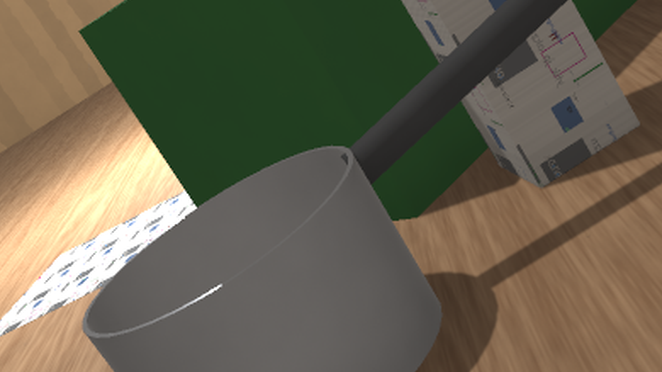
The distance between the camera and the surface at (584, 11) comes out to 82.2 cm.
From the lens, the surface at (150, 70) is about 81.2 cm away.
Comparing the pot at (309, 296) and the surface at (145, 148), the more distant object is the surface at (145, 148).
The estimated depth of the surface at (625, 62) from the camera is 74.6 cm.
Along the camera's viewing axis, the surface at (112, 270) is 104.1 cm out.
The distance between the camera and the surface at (593, 58) comes out to 61.9 cm.
The camera sees the surface at (528, 55) at a depth of 61.2 cm.
